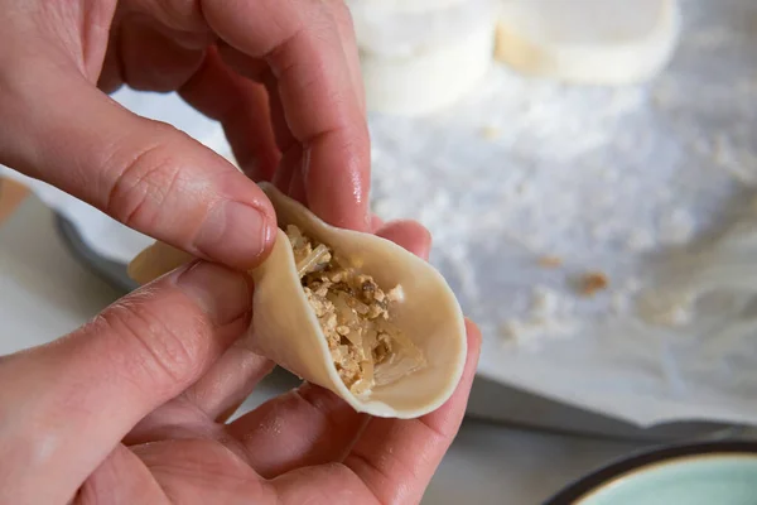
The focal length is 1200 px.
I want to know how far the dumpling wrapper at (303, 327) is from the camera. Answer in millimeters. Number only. 235
